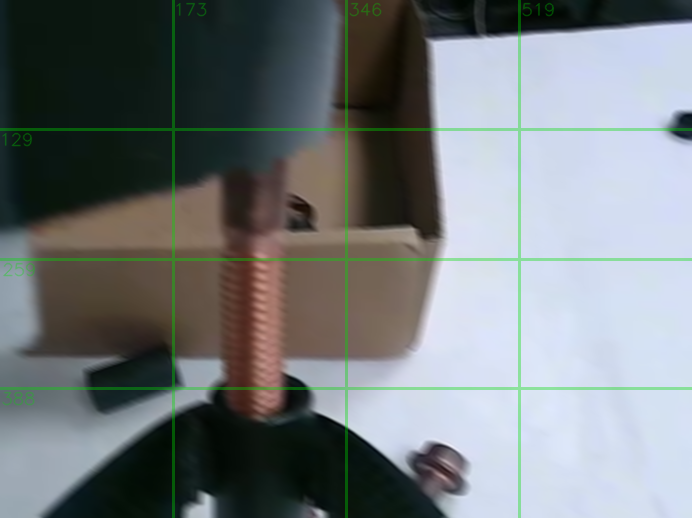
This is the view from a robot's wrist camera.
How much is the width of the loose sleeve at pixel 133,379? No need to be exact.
2 cm

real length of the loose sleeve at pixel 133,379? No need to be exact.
3 cm

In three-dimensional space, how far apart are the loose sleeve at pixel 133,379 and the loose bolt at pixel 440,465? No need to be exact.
12 cm

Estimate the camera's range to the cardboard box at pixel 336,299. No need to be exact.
23 cm

